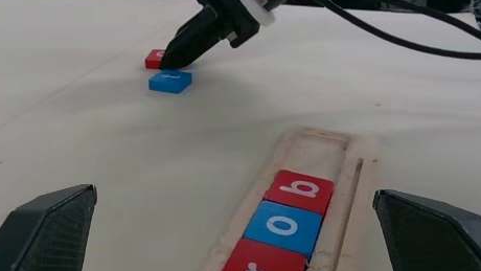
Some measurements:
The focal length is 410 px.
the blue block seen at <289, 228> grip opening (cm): 3.1
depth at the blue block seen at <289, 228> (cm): 19.7
